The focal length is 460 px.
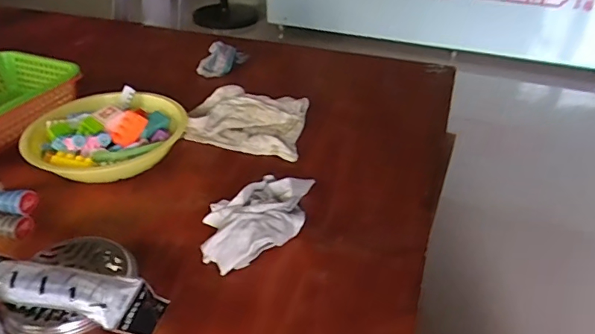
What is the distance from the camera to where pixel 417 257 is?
59.9 centimetres

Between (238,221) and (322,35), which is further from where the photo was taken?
(322,35)

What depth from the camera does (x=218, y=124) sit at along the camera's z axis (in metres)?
0.854

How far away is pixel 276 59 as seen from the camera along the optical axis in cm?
117.2

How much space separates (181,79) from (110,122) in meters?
0.367

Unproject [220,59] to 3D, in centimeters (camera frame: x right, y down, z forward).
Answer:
(-17.9, -25.0, 107.2)

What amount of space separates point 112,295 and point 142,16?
5.185 ft

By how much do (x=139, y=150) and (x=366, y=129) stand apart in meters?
0.590

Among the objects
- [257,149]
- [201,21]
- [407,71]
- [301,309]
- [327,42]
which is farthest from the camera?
[201,21]

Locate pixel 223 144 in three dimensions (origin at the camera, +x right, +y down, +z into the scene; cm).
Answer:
(-13.3, -4.1, 83.0)

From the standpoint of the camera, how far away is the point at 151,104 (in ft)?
2.778

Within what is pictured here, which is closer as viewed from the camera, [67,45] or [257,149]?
[257,149]

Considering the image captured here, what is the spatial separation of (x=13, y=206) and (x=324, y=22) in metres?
2.257

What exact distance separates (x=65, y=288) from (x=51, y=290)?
16mm

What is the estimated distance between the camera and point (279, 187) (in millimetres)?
673

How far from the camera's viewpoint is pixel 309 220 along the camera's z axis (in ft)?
2.137

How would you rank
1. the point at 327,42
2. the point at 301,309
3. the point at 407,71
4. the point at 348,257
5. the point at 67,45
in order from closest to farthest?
the point at 301,309 < the point at 348,257 < the point at 407,71 < the point at 67,45 < the point at 327,42

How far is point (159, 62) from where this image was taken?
108.2 centimetres

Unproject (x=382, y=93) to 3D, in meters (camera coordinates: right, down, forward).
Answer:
(0.206, -0.177, 1.115)

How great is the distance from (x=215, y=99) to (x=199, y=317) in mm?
512

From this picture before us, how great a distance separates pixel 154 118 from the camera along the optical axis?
2.601 feet

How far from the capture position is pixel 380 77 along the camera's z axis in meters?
1.100

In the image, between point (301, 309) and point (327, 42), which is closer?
point (301, 309)
